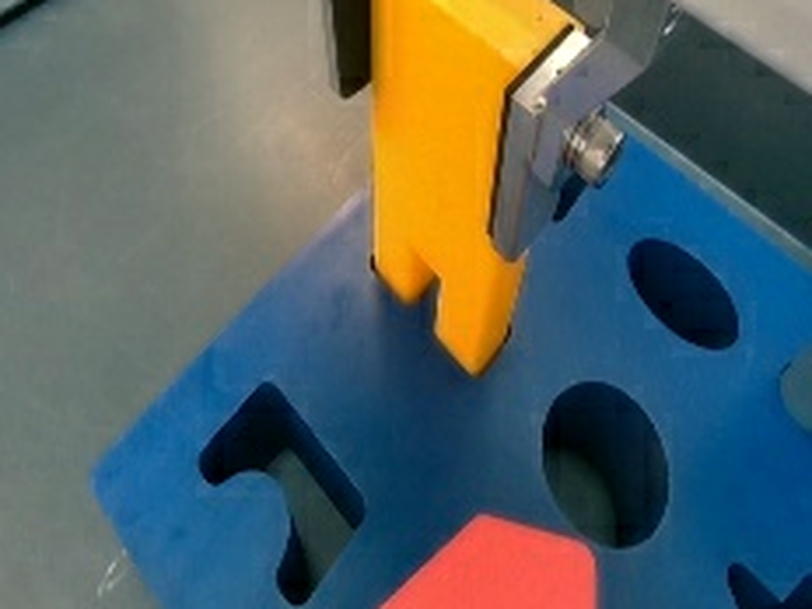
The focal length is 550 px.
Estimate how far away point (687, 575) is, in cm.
16.4
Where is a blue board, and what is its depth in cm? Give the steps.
Location: (656, 369)
Edge pixels: (145, 416), (785, 416)
Span in the image = 785 − 145 = 640 px
Real span ≈ 22.0 cm
Depth = focal length × real span ÷ span in the image = 550 × 22.0 ÷ 640 = 18.9 cm
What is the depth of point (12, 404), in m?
0.23
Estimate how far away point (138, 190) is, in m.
0.29
